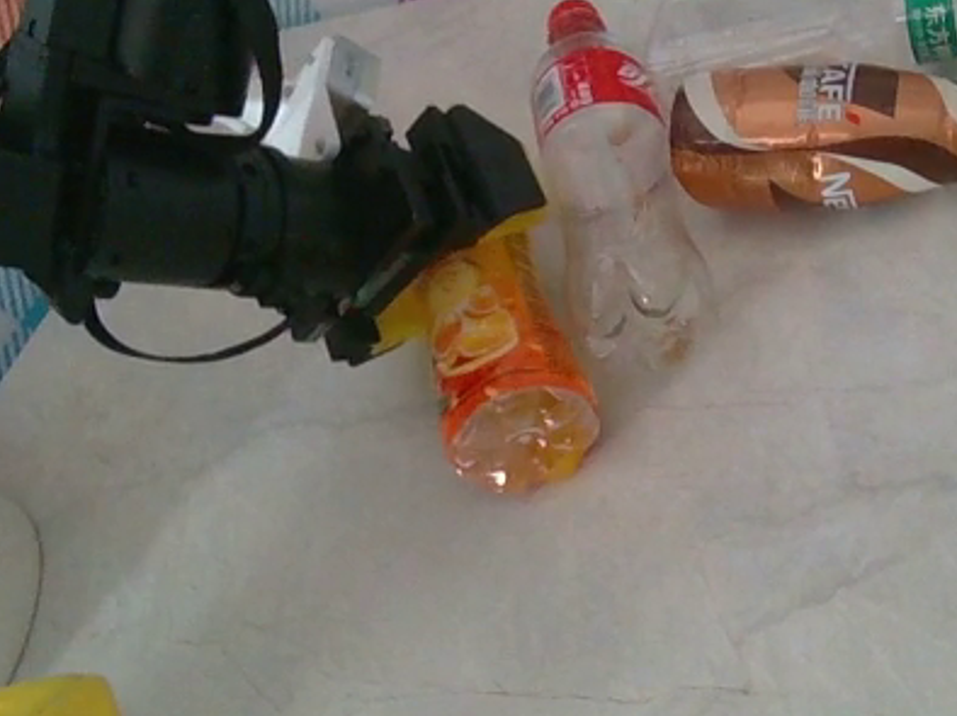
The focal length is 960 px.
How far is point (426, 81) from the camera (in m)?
0.643
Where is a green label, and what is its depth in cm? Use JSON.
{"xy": [931, 13], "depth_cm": 39.0}
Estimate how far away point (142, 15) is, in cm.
30.2
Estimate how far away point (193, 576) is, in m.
0.483
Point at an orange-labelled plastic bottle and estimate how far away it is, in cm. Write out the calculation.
Location: (491, 372)
Edges: (437, 392), (565, 339)
Size in the image = sqrt((565 - 437)^2 + (392 - 339)^2) = 139 px
Real size: about 5.6 cm
Distance from the camera = focal length * real size / size in the image = 960 * 5.6 / 139 = 38.7 cm
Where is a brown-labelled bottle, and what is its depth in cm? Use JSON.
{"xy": [848, 132], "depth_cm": 36.5}
